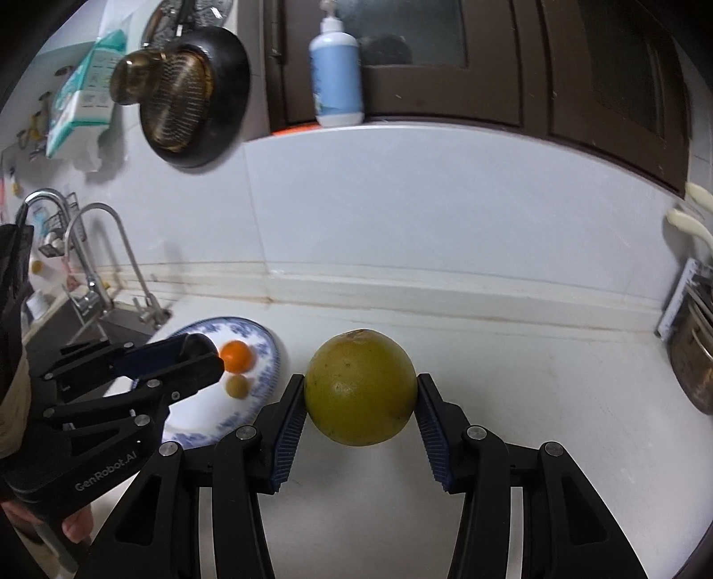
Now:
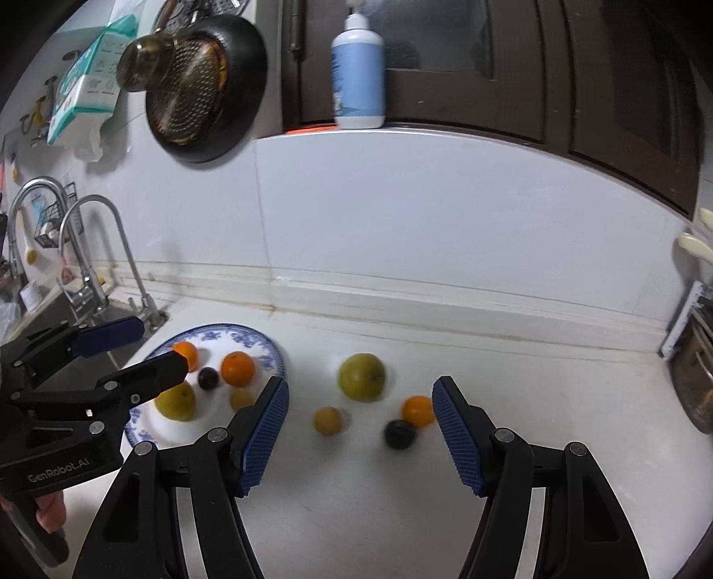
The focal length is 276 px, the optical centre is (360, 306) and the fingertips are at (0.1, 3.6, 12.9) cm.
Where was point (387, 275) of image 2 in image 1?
[376, 263]
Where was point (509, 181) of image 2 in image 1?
[487, 166]
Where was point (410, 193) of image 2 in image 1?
[392, 184]
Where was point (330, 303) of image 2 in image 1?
[323, 292]
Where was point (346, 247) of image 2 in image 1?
[334, 239]
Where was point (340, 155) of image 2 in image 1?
[323, 152]
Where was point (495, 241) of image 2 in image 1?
[478, 226]
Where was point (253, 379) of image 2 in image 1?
[250, 366]
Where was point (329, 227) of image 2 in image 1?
[317, 221]
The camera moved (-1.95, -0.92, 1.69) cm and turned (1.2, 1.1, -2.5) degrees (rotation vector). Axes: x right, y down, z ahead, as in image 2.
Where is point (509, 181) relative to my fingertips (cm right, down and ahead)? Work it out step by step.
Match in image 1: (487, 166)
Lens distortion: too large to triangulate
Depth ≈ 24.8 cm
Right of the camera ≈ 16.4 cm
Down from the camera ≈ -13.8 cm
Offset = (right, down, depth) − fingertips = (16.4, -13.8, 24.8) − (0.1, 3.6, 12.9) = (16.3, -17.4, 11.9) cm
If I closed now, would that point be between the fingertips? no
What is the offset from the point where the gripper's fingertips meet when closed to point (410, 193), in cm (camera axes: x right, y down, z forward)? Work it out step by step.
Match in image 1: (392, 184)
Lens distortion: too large to triangulate
Depth ≈ 28.6 cm
Right of the camera ≈ 5.6 cm
Down from the camera ≈ -12.7 cm
Offset = (right, down, depth) − fingertips = (5.6, -12.7, 28.6) − (0.1, 3.6, 12.9) = (5.5, -16.3, 15.7) cm
If I closed now, would that point be between the fingertips? no
